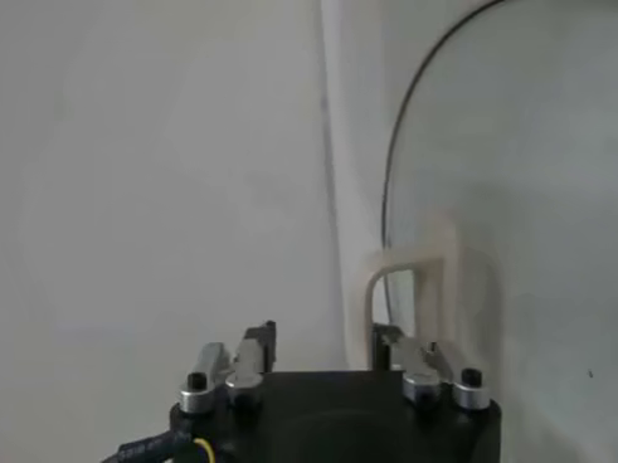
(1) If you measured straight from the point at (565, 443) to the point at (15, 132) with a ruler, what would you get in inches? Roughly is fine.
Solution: 21 inches
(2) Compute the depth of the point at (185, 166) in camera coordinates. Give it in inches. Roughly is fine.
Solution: 19 inches
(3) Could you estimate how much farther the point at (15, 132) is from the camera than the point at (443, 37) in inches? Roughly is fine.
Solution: 9 inches
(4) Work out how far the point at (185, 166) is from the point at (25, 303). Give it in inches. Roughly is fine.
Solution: 10 inches
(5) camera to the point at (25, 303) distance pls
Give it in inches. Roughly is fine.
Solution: 19 inches
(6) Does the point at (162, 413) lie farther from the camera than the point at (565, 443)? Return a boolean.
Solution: true
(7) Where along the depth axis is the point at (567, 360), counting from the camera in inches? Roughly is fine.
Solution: 6 inches
